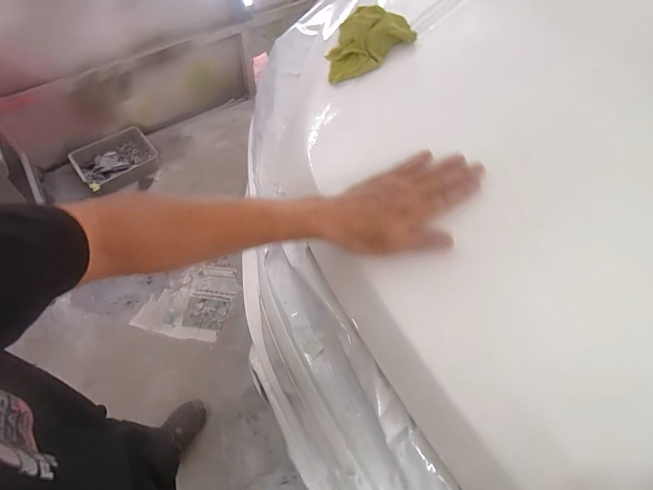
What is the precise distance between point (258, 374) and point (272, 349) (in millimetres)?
234

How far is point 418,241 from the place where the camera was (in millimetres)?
415

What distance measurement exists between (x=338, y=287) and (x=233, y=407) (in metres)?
1.138

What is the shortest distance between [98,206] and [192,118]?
2.010 m

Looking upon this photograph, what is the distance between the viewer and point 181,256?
0.403m

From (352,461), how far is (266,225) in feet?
1.096

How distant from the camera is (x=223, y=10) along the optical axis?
1.898 m

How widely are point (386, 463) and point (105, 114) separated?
1980mm

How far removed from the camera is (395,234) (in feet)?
1.357

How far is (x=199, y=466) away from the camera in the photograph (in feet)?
4.494

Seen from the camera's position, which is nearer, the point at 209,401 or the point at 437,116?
the point at 437,116

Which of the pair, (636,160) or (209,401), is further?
(209,401)

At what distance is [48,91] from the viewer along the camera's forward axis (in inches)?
64.34

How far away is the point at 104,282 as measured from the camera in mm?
1665

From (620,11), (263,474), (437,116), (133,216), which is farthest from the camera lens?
(263,474)

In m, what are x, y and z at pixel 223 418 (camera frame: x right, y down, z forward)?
(-0.378, 0.631, 1.406)

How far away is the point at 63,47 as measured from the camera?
1.548m

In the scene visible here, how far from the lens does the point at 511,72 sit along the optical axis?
684 millimetres

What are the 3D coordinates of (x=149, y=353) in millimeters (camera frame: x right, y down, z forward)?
(-704, 428, 1520)

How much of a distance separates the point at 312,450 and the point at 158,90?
1996 millimetres

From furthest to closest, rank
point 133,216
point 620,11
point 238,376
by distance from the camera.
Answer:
point 238,376 > point 620,11 > point 133,216

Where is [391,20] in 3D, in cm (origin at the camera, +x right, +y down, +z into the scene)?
(9.6, -33.4, 56.4)

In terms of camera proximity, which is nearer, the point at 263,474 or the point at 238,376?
the point at 263,474
